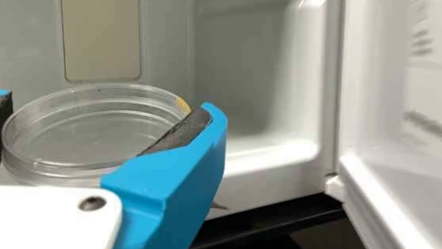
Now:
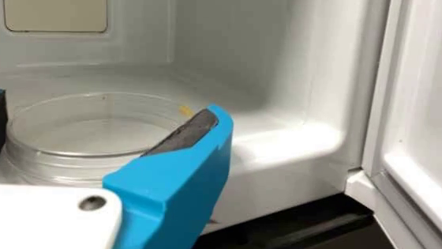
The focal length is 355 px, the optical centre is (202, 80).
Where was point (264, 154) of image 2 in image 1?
[259, 162]
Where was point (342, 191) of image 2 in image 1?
[322, 191]
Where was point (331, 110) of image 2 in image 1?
[309, 130]
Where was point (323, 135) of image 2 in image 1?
[305, 149]
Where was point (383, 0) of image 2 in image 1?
[335, 51]
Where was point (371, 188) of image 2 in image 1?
[341, 187]
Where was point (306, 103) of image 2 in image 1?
[293, 126]
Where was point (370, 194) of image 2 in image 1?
[341, 191]
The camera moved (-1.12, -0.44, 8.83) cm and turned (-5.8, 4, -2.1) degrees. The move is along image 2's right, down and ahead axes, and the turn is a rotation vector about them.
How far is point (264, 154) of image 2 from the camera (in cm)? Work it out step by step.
Same point in image 1: (259, 162)
Lens distortion: small
Corrected for the turn = (259, 162) rotated by (5.8, -4, 2.1) degrees = (231, 126)
Shift in x = 231 - 264 = -33 px
Pixels from centre = 231 - 202 = 29 px
Depth = (focal length * move right - pixels from centre * move ahead) / shift = (355 * (-1.12) - 29 * 8.83) / (-33) = (-397.6 - 256.07) / (-33) = -653.67 / (-33) = 19.8 cm
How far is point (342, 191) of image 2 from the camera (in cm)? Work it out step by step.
Same point in image 1: (322, 191)
Lens distortion: small
Corrected for the turn = (322, 191) rotated by (5.8, -4, 2.1) degrees = (289, 154)
Shift in x = 289 - 342 = -53 px
Pixels from centre = 289 - 202 = 87 px
Depth = (focal length * move right - pixels from centre * move ahead) / shift = (355 * (-1.12) - 87 * 8.83) / (-53) = (-397.6 - 768.21) / (-53) = -1165.81 / (-53) = 22.0 cm
